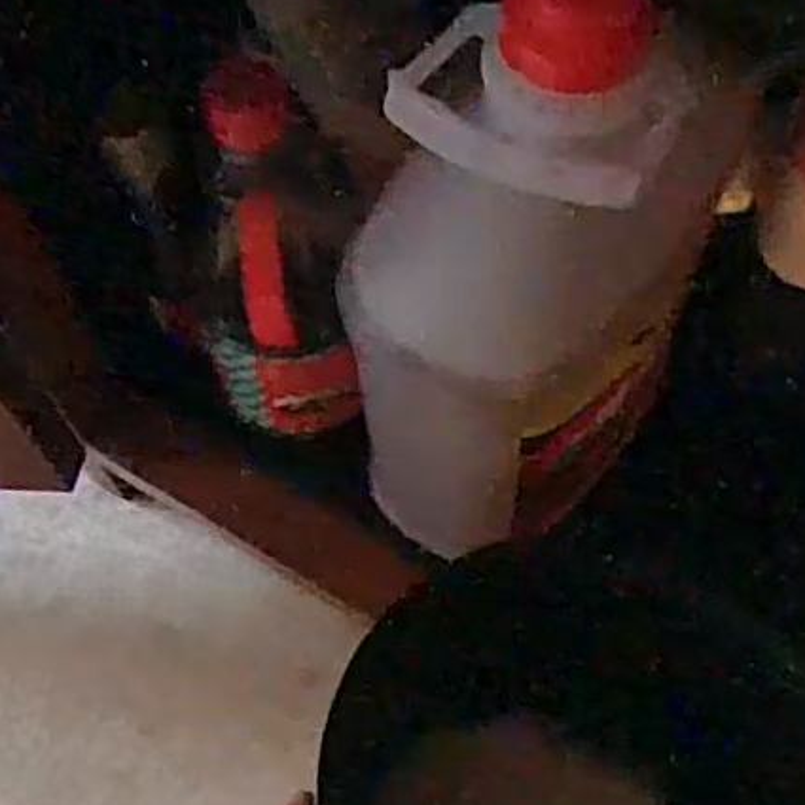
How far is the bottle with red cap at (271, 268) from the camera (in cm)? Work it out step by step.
Edge pixels: (257, 54), (286, 435)
True size: about 18.6 cm
Size in pixels = sqrt((286 - 257)^2 + (435 - 54)^2) = 382 px
Focal length: about 1110 px
Distance from the camera = focal length * true size / size in pixels = 1110 * 18.6 / 382 = 54.0 cm
